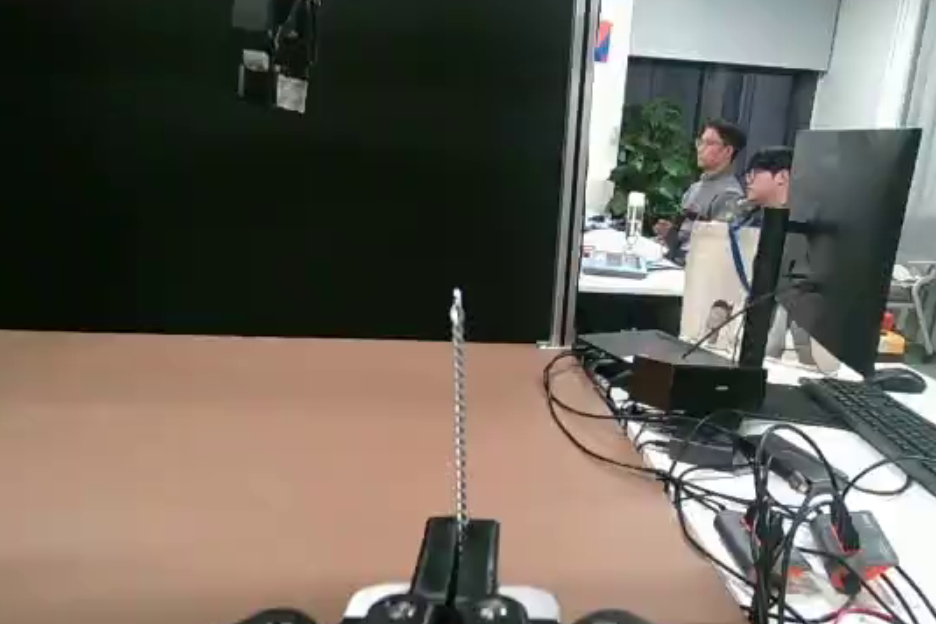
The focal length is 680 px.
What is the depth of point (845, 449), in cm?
96.9
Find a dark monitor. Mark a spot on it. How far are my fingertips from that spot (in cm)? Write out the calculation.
Where the fingertips would meet: at (466, 554), depth: about 15.6 cm
Dark monitor: at (849, 177), depth: about 99.2 cm
Ahead = object depth - fingertip depth = 99.2 - 15.6 = 83.6 cm
Right of the fingertips: about 51.6 cm
Down from the fingertips: about -25.9 cm
Straight-line distance = sqrt(ahead^2 + right^2 + down^2) = sqrt(83.6^2 + 51.6^2 + (-25.9)^2) = 101.6 cm
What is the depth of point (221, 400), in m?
0.999
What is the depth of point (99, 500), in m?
0.715
